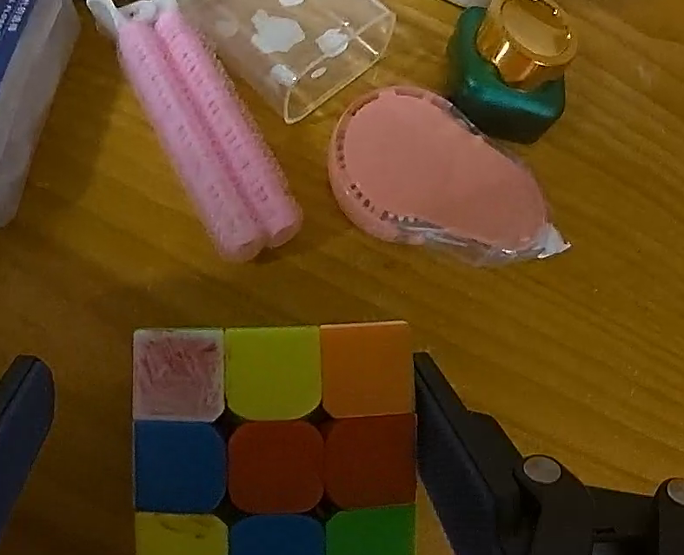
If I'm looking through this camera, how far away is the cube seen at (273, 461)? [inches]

Roughly 4 in.

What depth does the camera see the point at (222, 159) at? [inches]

Roughly 6 in.

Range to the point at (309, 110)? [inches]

Roughly 7 in.

